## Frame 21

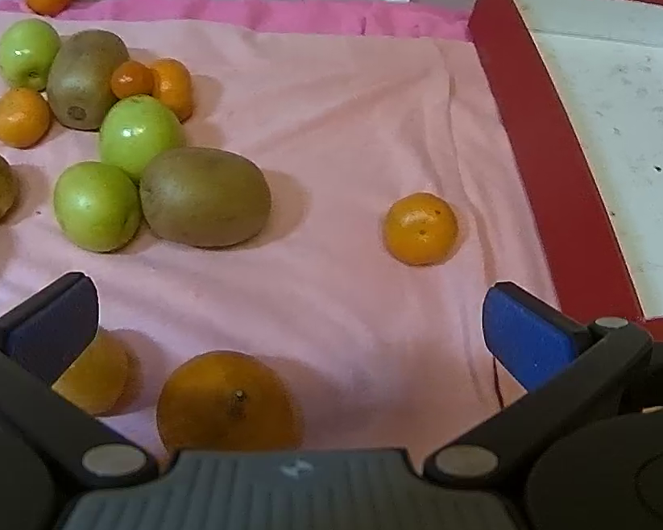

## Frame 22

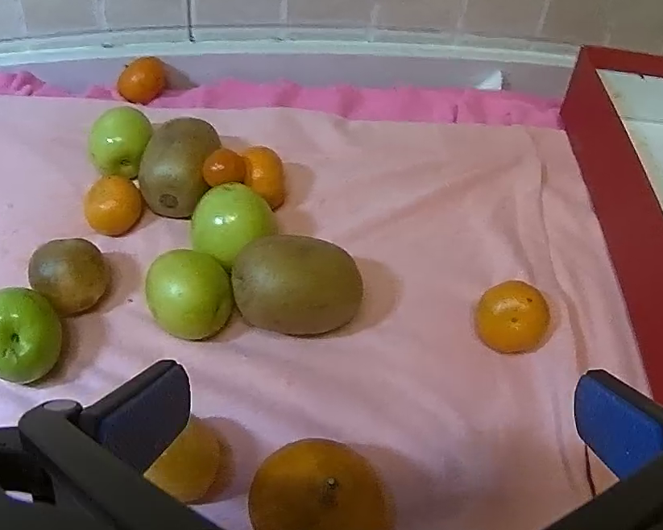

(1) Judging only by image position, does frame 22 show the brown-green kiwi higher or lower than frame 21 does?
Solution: lower
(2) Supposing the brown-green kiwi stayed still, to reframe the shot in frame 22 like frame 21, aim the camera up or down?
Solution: down
